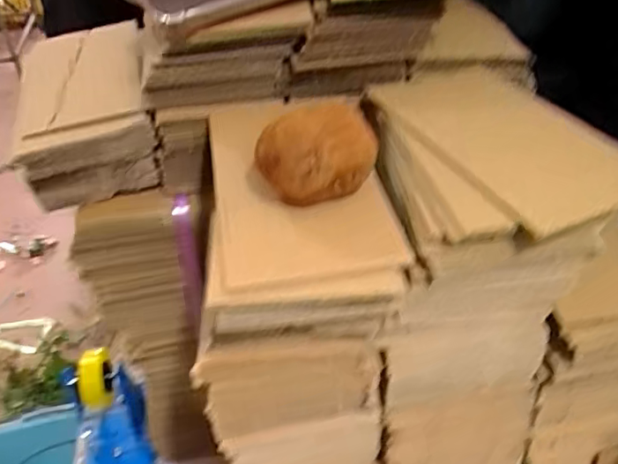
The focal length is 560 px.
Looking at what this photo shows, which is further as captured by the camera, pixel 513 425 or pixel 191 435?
pixel 191 435

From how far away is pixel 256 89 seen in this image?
0.338 m

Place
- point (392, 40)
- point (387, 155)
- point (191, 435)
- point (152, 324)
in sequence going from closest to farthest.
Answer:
1. point (387, 155)
2. point (392, 40)
3. point (152, 324)
4. point (191, 435)

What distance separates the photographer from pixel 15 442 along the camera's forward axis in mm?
1157

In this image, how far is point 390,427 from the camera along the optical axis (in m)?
0.291

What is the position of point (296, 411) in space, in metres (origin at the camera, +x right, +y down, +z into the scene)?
(-0.006, 0.089, 0.277)

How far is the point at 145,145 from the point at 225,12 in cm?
9.6

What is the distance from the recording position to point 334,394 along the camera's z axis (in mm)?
270

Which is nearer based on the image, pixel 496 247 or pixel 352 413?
pixel 496 247

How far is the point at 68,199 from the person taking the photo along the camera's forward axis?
0.360 metres

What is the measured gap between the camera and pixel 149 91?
32.3 cm

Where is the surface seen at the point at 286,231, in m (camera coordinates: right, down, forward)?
(-0.012, 0.000, 0.296)

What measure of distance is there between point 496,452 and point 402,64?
235mm

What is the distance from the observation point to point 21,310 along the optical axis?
225.0 cm

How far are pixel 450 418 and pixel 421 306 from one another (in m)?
0.079

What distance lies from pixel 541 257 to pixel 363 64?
15.6cm

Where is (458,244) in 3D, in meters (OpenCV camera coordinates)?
(0.065, 0.006, 0.241)

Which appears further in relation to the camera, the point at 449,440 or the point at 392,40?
the point at 392,40

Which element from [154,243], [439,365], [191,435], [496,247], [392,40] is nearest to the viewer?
[496,247]

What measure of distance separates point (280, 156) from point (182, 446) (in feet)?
1.283

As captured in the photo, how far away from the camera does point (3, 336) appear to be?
6.357ft

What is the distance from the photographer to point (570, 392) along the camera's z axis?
30.7 centimetres

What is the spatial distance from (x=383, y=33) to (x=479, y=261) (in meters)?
0.158
